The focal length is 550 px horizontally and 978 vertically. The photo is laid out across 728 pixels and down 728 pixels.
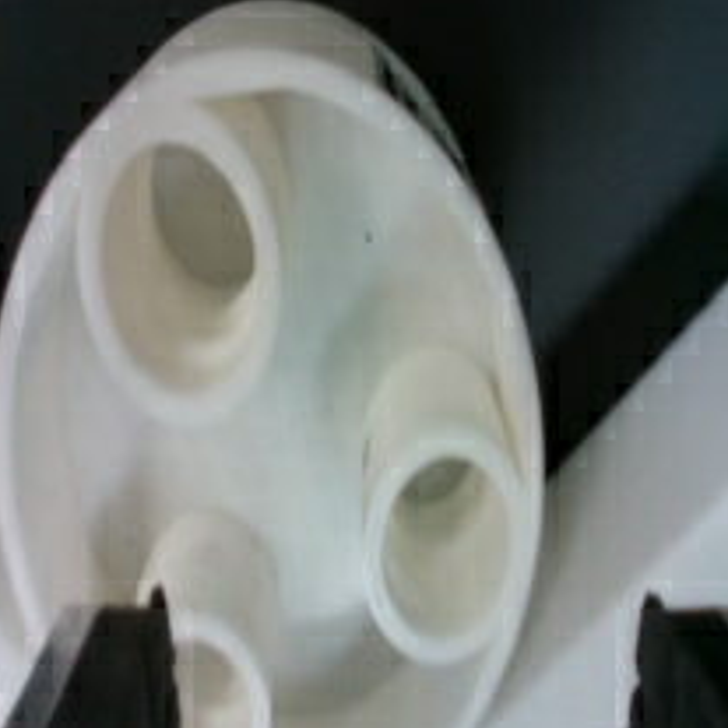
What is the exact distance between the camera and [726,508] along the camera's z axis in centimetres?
10.4

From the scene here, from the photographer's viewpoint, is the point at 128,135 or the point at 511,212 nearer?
the point at 128,135

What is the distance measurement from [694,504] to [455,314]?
0.051m

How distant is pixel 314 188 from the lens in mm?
107

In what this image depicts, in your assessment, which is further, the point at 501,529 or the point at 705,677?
the point at 501,529

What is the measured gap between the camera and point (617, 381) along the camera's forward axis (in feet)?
0.425

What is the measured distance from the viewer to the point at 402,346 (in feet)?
0.378

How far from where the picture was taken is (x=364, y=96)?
0.083 meters

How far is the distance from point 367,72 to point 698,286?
84 mm

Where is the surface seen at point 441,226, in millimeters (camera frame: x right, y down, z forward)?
(15, -15, 105)

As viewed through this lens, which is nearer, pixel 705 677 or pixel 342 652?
pixel 705 677

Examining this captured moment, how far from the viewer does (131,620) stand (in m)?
0.075

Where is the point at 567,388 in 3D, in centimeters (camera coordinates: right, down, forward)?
(4.8, 0.3, 13.0)

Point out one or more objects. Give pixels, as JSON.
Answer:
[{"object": "seat", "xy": [269, 349]}]

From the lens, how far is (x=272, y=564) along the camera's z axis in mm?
136

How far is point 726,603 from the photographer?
4.29 inches

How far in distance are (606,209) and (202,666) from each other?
0.106 meters

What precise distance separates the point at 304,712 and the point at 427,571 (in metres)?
0.046
